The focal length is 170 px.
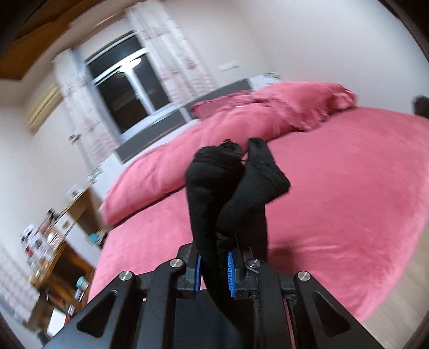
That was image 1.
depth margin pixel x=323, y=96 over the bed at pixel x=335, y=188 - 26.6 cm
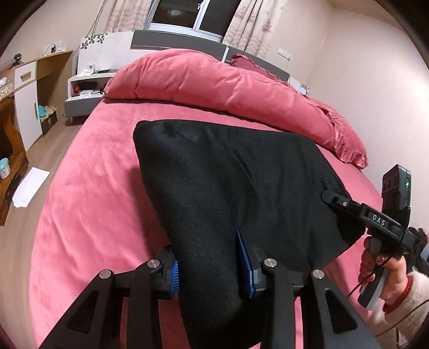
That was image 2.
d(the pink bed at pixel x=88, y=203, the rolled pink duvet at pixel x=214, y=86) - 49.3 cm
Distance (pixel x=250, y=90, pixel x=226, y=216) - 56.8 cm
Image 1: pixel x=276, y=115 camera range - 72.0 cm
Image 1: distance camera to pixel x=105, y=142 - 163.0 cm
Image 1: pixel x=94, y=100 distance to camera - 143.6 cm
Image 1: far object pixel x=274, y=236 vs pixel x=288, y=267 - pixel x=274, y=236
